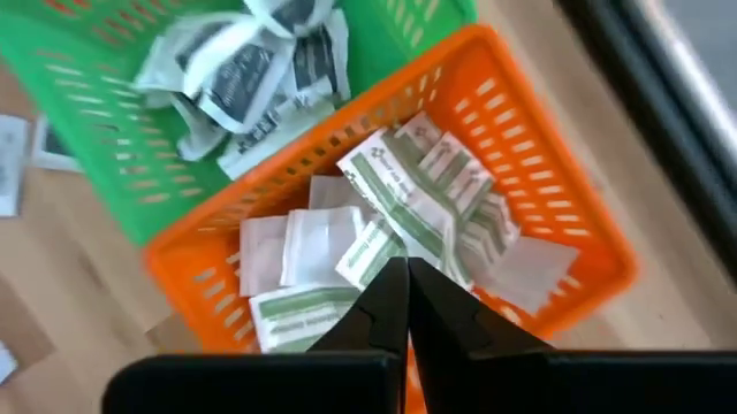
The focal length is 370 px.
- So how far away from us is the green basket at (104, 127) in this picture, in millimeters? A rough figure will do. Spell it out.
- one hundred fifty-two millimetres
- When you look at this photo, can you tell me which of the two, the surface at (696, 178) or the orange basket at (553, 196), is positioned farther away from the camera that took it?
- the surface at (696, 178)
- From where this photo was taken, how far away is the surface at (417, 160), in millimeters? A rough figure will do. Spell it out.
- one hundred seventy-nine millimetres
